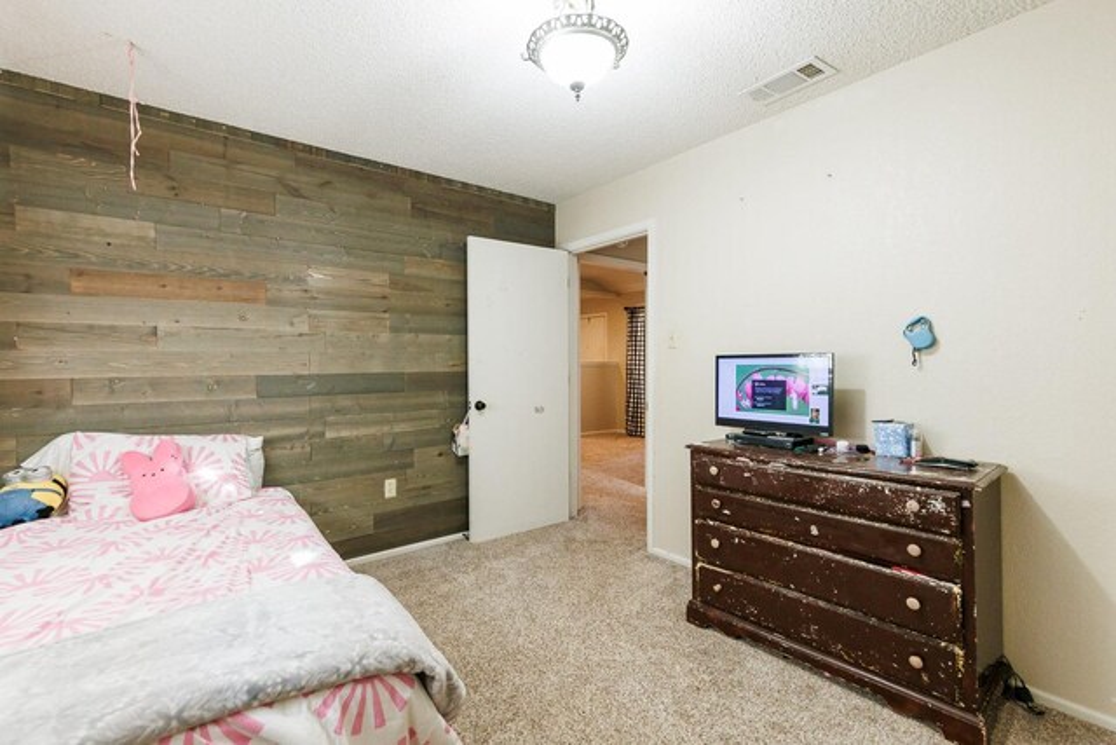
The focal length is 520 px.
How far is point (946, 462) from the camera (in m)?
1.884
